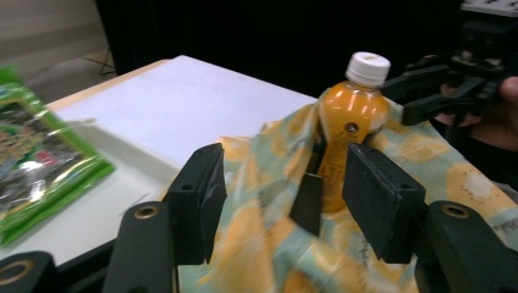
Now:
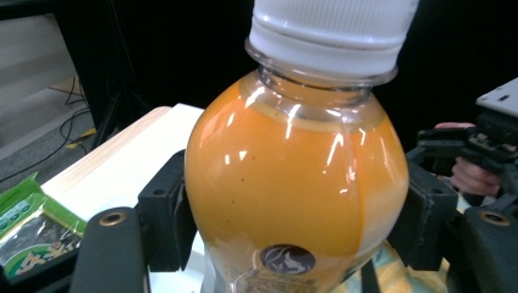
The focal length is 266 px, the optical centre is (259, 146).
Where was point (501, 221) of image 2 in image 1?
on the gripper
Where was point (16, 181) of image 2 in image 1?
hidden
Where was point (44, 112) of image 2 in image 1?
[80, 80]
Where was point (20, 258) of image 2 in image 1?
out of view
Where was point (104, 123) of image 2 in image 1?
hidden
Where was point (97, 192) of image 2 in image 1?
[84, 112]
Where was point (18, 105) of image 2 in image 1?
[60, 72]
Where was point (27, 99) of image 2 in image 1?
[68, 67]
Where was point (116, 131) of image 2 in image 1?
hidden
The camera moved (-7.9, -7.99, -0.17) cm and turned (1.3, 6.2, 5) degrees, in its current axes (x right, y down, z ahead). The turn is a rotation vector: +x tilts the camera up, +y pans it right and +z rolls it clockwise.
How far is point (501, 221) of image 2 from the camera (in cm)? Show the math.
In image 1: it moves with the camera, so can't triangulate
Estimated depth ≈ 6.2 cm
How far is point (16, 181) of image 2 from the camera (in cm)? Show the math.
In image 1: hidden, so can't triangulate
Estimated depth ≈ 121.0 cm
